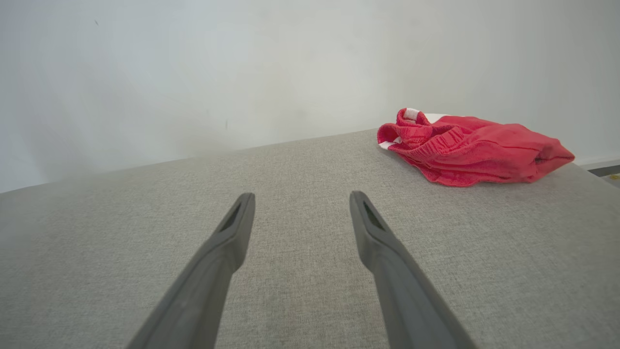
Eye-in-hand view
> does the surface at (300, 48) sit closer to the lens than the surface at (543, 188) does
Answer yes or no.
No
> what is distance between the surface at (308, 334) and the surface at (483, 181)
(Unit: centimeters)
21.2
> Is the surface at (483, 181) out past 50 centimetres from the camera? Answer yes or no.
No
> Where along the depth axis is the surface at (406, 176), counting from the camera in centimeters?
26.2
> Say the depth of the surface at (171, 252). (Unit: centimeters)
20.9
